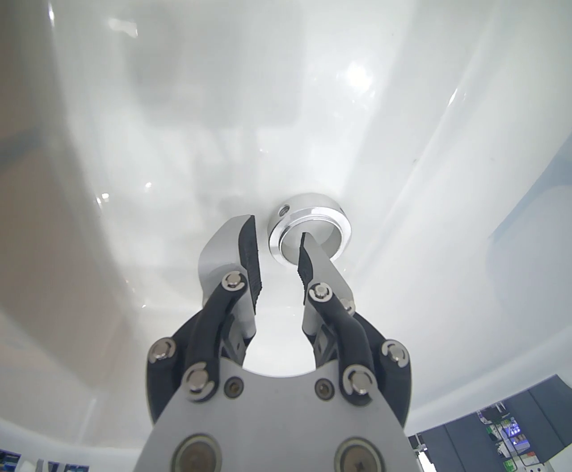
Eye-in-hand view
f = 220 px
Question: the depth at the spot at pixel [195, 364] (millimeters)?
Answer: It's 61mm away.

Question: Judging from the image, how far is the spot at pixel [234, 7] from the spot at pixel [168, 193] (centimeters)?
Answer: It comes to 8.3cm.

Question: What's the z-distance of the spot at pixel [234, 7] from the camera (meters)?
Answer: Around 0.070m.

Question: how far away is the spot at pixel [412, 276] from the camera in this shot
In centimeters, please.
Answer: It's roughly 18.5cm from the lens.

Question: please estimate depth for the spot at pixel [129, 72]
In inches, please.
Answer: Roughly 3.1in from the viewpoint.

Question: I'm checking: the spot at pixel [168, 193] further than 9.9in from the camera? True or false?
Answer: false

